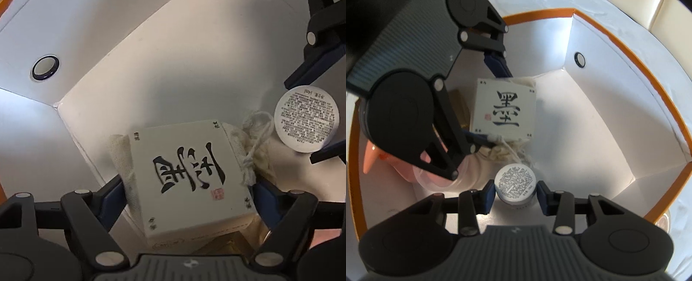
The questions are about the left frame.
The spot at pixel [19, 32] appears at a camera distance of 14.1 centimeters.
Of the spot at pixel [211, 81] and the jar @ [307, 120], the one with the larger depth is the spot at pixel [211, 81].
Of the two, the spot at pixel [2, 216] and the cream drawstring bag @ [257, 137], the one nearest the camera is the spot at pixel [2, 216].
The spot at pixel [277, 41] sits 18.2 centimeters from the camera.
